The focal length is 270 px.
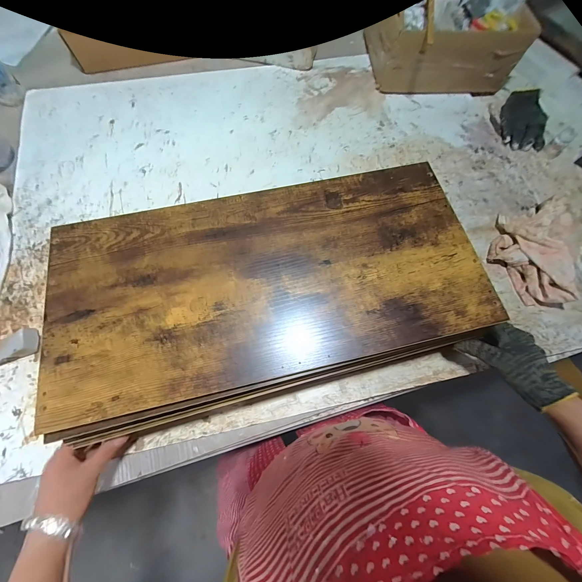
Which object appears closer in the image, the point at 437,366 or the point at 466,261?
the point at 466,261

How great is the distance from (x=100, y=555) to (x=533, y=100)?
2.144 metres

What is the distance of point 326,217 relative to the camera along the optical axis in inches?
15.78

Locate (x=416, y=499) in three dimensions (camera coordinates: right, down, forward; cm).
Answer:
(8.5, 14.1, 17.9)

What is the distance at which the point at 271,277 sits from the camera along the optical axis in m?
0.364

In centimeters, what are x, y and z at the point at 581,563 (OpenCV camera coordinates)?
(16.1, 15.0, 14.7)

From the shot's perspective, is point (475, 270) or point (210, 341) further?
point (475, 270)

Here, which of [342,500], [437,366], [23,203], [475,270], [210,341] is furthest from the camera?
[23,203]

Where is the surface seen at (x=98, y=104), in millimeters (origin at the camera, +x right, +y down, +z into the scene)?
(-461, -446, 635)

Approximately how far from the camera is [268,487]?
0.994 ft

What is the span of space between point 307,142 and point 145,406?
606mm

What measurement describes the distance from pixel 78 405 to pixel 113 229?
234 mm

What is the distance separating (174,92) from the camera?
0.662 m

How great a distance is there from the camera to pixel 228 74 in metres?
0.690

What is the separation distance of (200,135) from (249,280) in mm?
451

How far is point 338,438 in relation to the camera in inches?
11.83

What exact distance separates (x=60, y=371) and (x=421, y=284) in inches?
18.56

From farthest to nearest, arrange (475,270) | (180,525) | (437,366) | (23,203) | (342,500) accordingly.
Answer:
(180,525), (23,203), (437,366), (475,270), (342,500)

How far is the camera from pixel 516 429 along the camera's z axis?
1.040 meters

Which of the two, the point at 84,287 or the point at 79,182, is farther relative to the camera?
the point at 79,182

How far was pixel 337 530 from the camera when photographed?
0.573 feet

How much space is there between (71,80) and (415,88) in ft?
2.889

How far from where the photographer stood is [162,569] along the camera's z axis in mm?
1089
